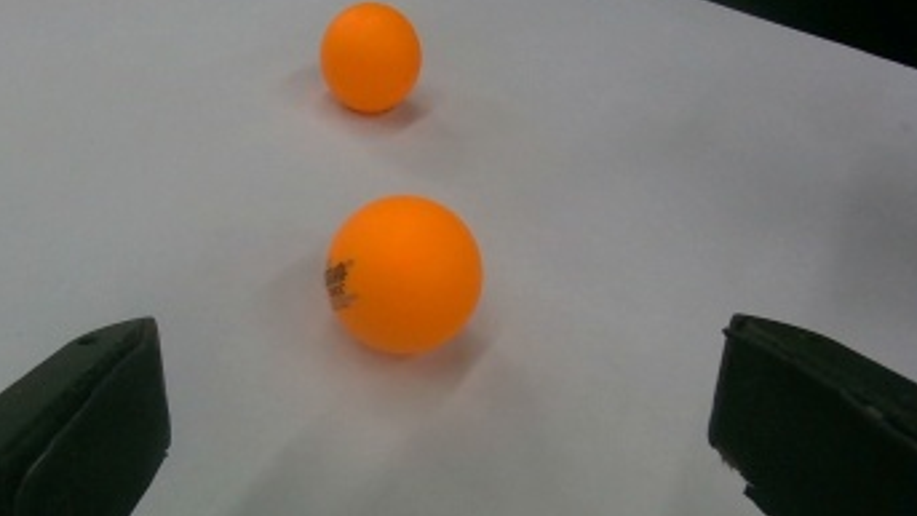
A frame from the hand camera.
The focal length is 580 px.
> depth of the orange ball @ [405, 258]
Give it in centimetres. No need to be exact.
13 centimetres
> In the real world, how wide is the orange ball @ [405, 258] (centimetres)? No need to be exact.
4 centimetres
